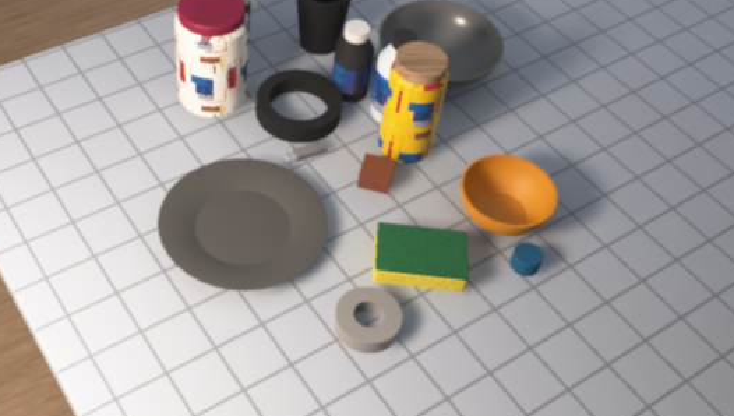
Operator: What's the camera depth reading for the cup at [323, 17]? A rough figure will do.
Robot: 120 cm
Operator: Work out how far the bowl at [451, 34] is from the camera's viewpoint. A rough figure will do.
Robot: 130 cm
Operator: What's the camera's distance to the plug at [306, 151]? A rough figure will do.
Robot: 113 cm
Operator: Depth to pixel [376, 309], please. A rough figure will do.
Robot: 100 cm
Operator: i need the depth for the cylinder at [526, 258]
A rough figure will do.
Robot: 105 cm
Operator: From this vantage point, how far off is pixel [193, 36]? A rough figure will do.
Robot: 107 cm
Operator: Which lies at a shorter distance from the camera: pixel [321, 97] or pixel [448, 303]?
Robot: pixel [448, 303]
